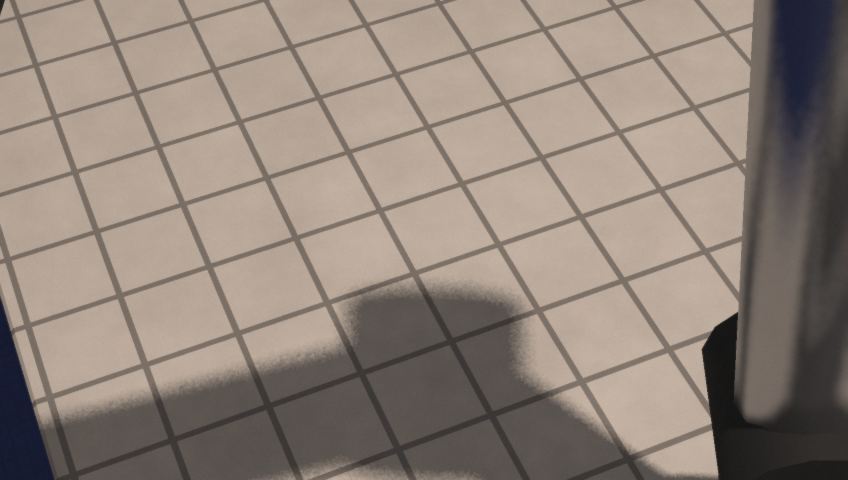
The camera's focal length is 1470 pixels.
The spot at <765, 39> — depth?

The estimated depth of the spot at <765, 39> from the camera is 400 mm.

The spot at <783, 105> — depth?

The estimated depth of the spot at <783, 105> from the camera is 408 mm.

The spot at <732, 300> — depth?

The estimated depth of the spot at <732, 300> from the camera is 798 mm.

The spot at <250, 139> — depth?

The estimated depth of the spot at <250, 139> from the camera is 889 mm.

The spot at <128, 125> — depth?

The estimated depth of the spot at <128, 125> from the camera is 900 mm.

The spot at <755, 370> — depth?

The estimated depth of the spot at <755, 370> from the camera is 507 mm.

